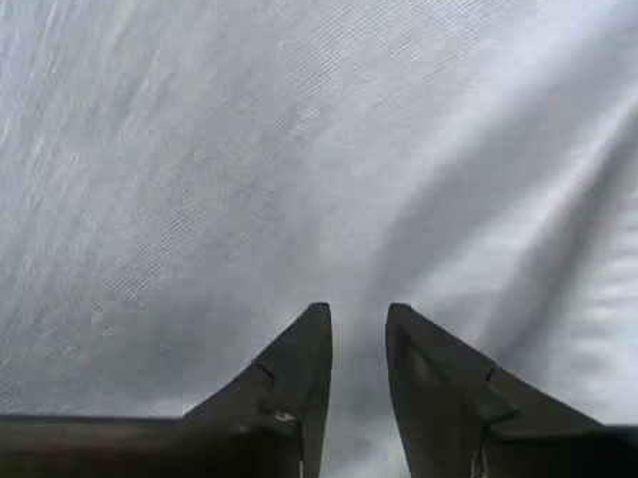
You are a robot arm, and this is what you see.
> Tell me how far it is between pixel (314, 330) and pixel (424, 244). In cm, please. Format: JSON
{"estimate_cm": 7.4}
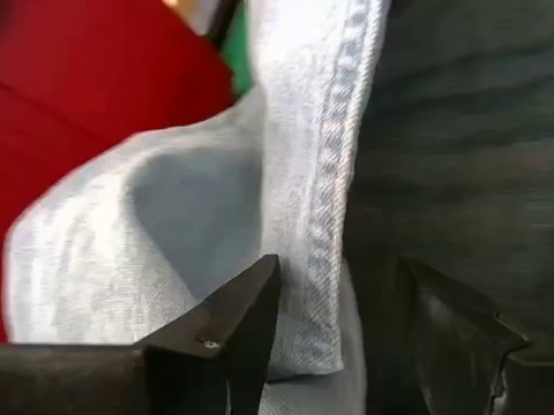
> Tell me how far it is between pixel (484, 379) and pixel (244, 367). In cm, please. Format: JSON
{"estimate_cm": 4.2}
